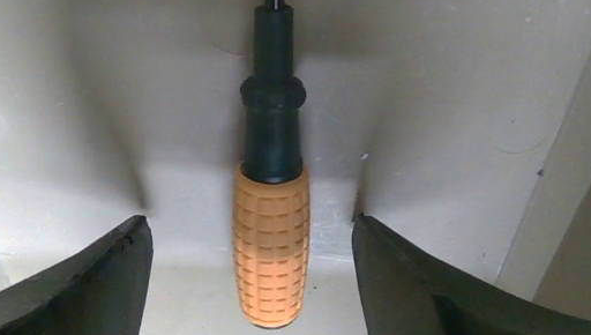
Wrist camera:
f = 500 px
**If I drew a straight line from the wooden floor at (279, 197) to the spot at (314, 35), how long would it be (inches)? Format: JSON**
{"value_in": null}

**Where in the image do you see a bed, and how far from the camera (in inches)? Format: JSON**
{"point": null, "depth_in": null}

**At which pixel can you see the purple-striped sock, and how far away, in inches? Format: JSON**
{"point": null, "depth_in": null}

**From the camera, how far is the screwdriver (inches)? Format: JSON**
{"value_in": 5.3}

